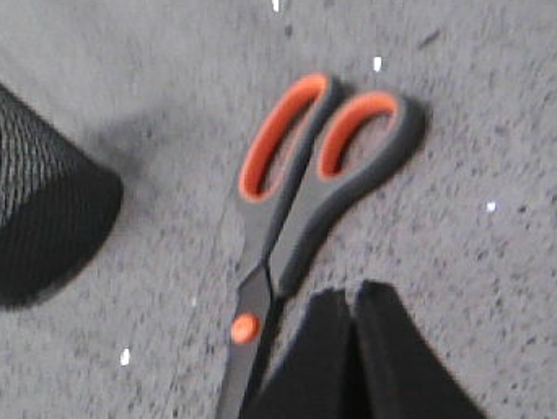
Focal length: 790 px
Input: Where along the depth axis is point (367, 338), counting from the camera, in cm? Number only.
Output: 9.6
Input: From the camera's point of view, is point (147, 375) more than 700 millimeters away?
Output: no
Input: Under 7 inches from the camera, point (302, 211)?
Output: no
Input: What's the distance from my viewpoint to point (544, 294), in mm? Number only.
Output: 235
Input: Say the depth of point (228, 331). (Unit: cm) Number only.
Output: 30.1
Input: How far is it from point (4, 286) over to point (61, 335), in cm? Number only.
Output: 3.7
